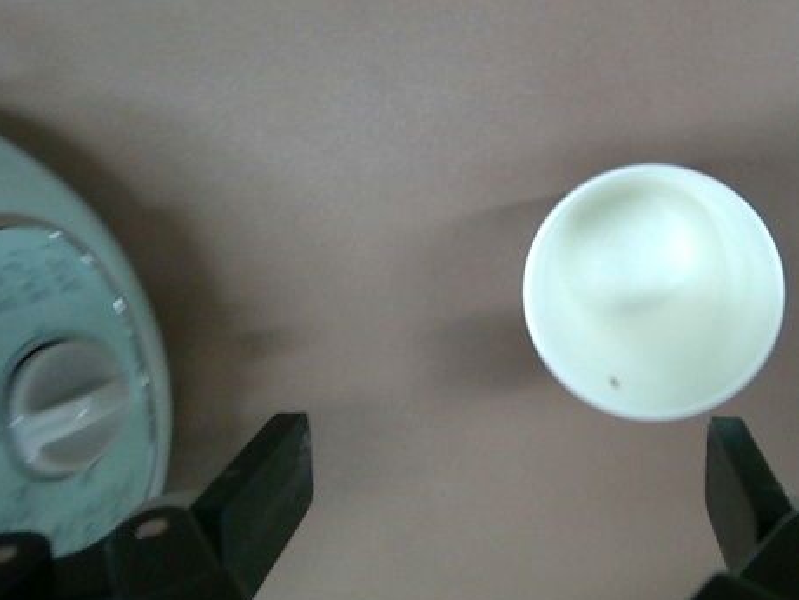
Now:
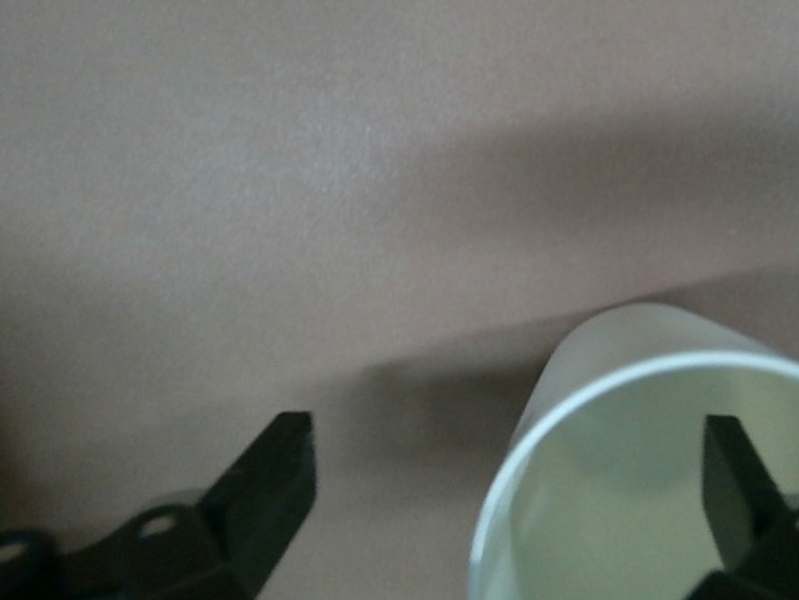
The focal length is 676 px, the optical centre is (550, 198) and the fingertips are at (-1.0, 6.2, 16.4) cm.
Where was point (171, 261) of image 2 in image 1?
[316, 153]
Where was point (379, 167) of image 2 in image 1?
[456, 94]
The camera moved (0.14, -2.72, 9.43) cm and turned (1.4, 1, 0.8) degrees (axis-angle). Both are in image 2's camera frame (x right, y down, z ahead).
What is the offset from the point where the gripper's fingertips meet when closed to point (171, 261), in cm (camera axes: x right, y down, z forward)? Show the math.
In image 1: (316, 153)
Lens distortion: small
With the camera's turn undone = (316, 153) rotated by (-1.4, -1, -0.8) degrees = (303, 173)
Parallax in x = 303 - 171 = 132 px
Pixels from centre = 303 - 550 = -247 px
Depth = (focal length * move right - pixels from centre * move ahead) / parallax = (676 * 0.14 - (-247) * 9.43) / 132 = (94.64 - (-2329.21)) / 132 = 2423.85 / 132 = 18.4 cm
Right of the camera = (x - centre x) * depth / focal length = (171 - 550) * 18.4 / 676 = -10.3 cm
Down from the camera = (y - centre y) * depth / focal length = (261 - 198) * 18.4 / 676 = 1.7 cm
From the fingertips = (right, down, depth) - fingertips = (-10.3, 1.7, 18.4) - (-1.0, 6.2, 16.4) = (-9.3, -4.5, 2.0) cm
Would the fingertips close on that exact spot? no
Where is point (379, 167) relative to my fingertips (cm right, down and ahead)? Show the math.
In image 1: (456, 94)
Lens distortion: small
With the camera's turn undone = (456, 94) rotated by (-1.4, -1, -0.8) degrees = (443, 112)
Parallax in x = 443 - 379 = 64 px
Pixels from centre = 443 - 550 = -107 px
Depth = (focal length * move right - pixels from centre * move ahead) / parallax = (676 * 0.14 - (-107) * 9.43) / 64 = (94.64 - (-1009.01)) / 64 = 1103.65 / 64 = 17.2 cm
Right of the camera = (x - centre x) * depth / focal length = (379 - 550) * 17.2 / 676 = -4.4 cm
Down from the camera = (y - centre y) * depth / focal length = (167 - 198) * 17.2 / 676 = -0.8 cm
From the fingertips = (right, down, depth) - fingertips = (-4.4, -0.8, 17.2) - (-1.0, 6.2, 16.4) = (-3.4, -7.0, 0.8) cm
Would the fingertips close on that exact spot? no
